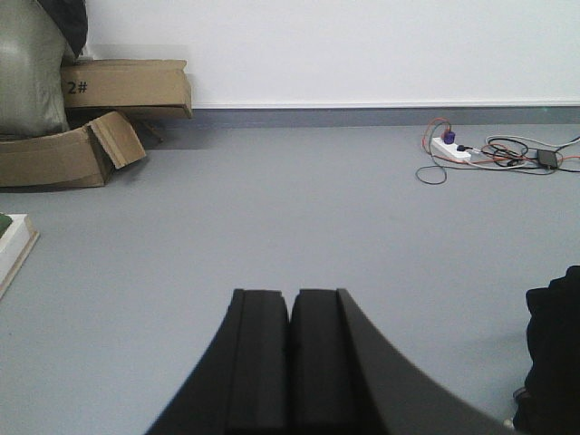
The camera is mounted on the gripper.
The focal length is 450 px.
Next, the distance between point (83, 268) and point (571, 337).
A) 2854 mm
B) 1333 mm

B)

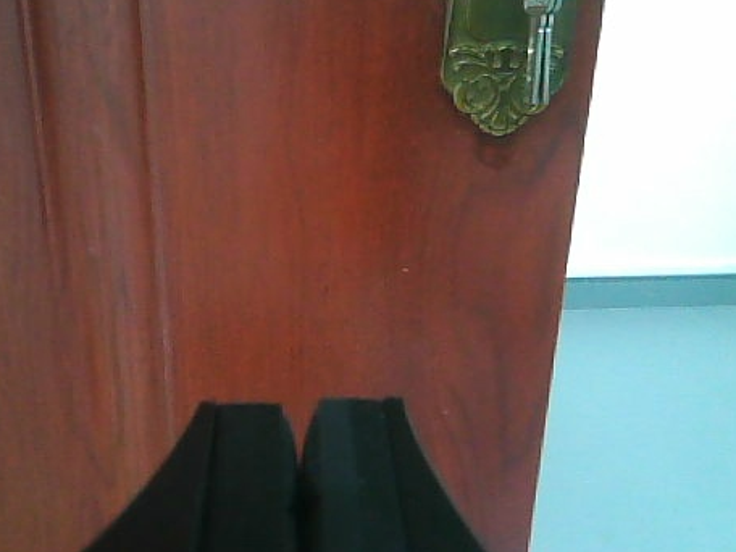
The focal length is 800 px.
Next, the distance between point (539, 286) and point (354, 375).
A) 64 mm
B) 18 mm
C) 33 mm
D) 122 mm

D)

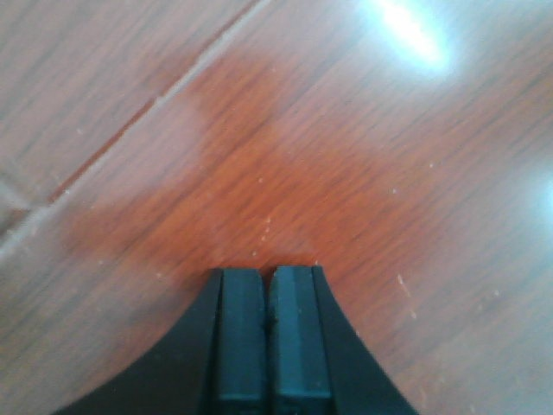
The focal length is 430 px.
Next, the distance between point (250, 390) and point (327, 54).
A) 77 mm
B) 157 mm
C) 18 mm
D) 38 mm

A)

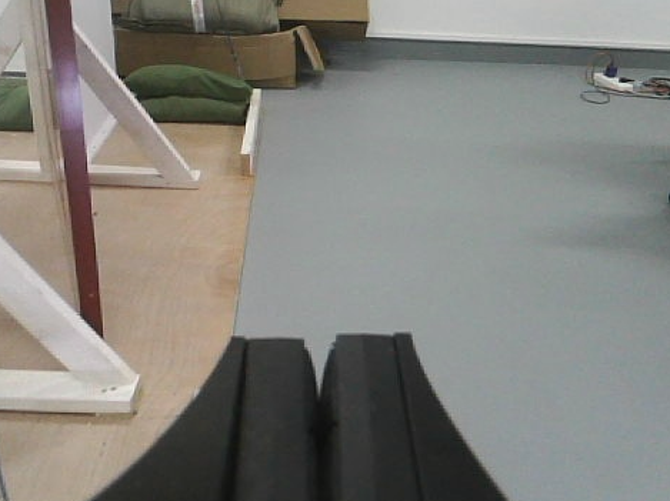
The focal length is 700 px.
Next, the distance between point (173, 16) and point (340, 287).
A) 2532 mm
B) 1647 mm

B)

